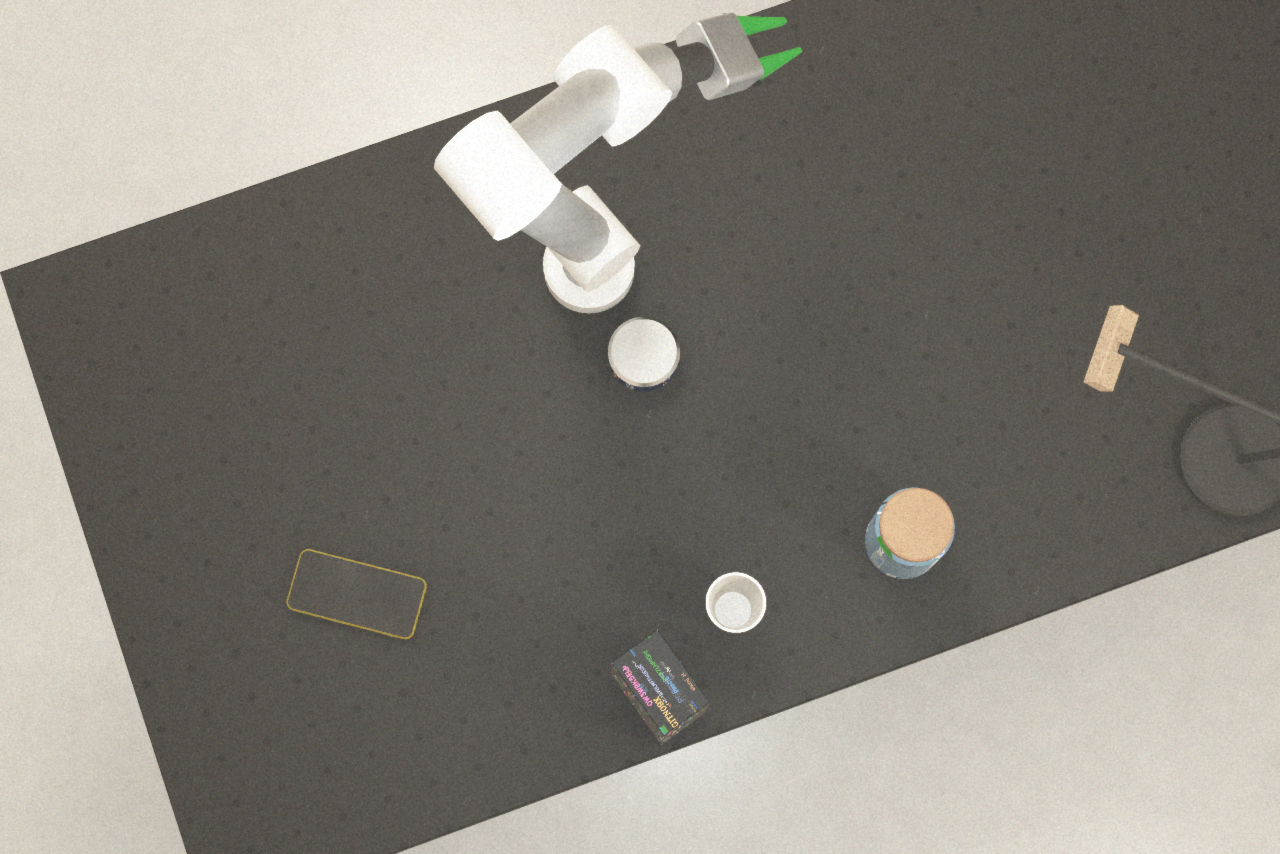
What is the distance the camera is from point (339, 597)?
2678 mm

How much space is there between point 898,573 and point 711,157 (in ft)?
1.825

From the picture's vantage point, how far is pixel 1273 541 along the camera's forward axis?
3498 mm

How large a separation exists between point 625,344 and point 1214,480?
70.9 cm

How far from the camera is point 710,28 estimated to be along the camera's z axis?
2414 millimetres

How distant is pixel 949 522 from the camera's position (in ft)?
8.434

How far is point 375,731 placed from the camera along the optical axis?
265.7cm

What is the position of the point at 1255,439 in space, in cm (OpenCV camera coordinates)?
(72.5, 1.5, 271.2)

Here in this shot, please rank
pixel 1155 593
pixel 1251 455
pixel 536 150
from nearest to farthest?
pixel 536 150 → pixel 1251 455 → pixel 1155 593

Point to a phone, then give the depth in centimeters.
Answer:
(356,594), 267.9 centimeters

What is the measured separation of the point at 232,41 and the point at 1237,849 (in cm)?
197.7

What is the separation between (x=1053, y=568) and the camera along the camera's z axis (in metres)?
2.699

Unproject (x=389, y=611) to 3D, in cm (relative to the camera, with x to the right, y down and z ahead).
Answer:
(-29.1, 21.4, 267.5)

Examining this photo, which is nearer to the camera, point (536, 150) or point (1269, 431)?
point (536, 150)

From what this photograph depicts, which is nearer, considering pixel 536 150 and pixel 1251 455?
pixel 536 150

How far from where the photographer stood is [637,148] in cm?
279.4

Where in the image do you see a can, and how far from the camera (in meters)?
(643, 354), 2.709 meters

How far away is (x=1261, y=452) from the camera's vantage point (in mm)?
2655

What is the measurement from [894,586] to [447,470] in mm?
542
